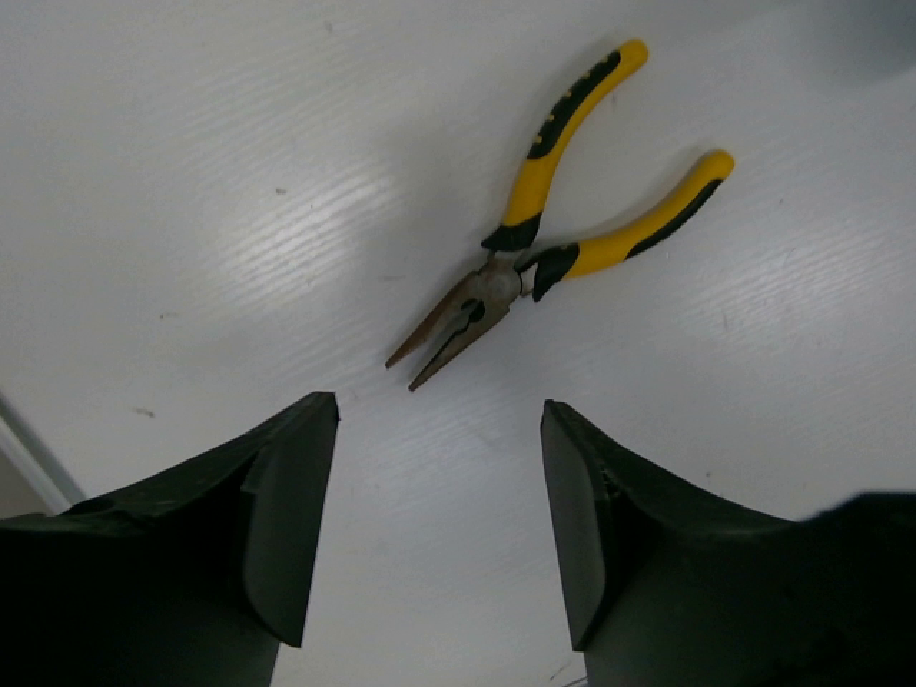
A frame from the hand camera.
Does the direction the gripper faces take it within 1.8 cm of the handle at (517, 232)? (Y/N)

N

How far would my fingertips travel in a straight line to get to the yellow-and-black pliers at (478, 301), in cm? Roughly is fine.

10

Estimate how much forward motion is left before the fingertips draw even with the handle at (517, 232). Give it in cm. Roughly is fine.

10

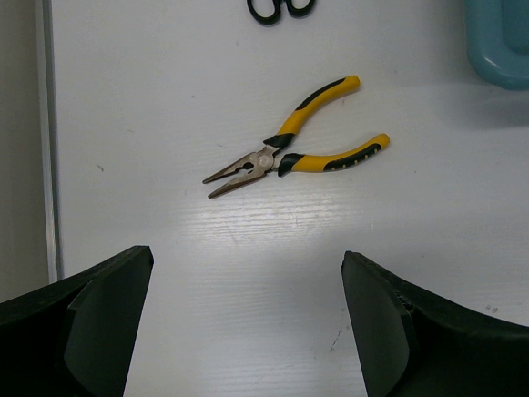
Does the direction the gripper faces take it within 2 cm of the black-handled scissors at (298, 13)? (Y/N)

N

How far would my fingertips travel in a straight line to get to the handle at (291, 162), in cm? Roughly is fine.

17

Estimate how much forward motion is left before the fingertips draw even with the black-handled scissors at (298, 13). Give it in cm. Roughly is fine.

26

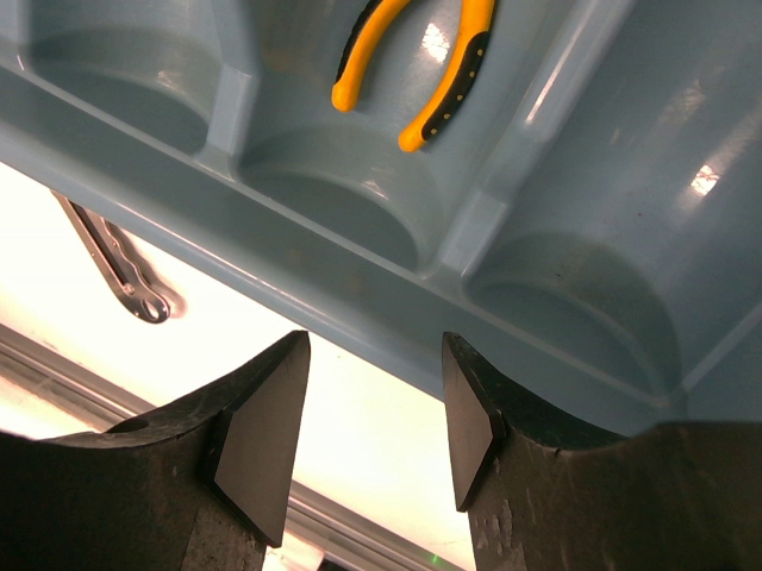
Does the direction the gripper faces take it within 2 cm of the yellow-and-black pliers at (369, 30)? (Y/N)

N

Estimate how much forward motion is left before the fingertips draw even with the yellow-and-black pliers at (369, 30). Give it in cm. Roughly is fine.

14

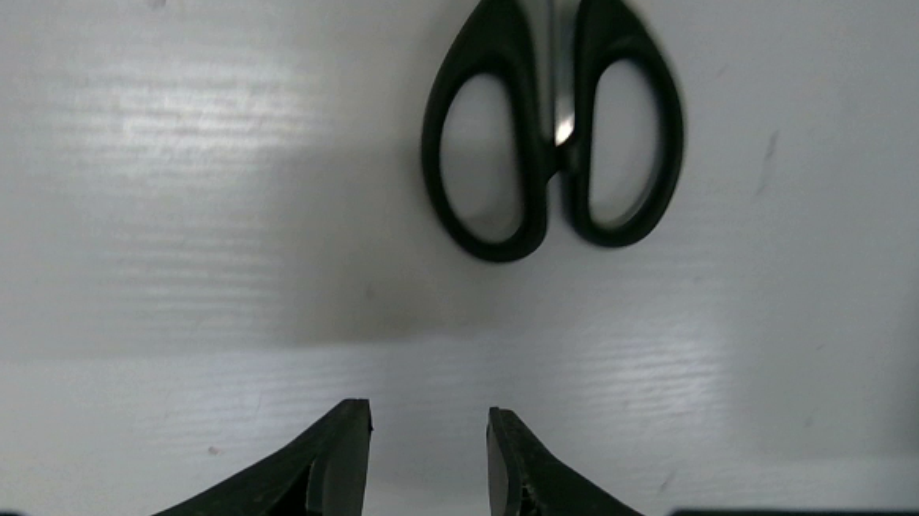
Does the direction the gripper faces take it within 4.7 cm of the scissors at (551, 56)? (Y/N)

N

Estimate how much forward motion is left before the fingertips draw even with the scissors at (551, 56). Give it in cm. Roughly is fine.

6

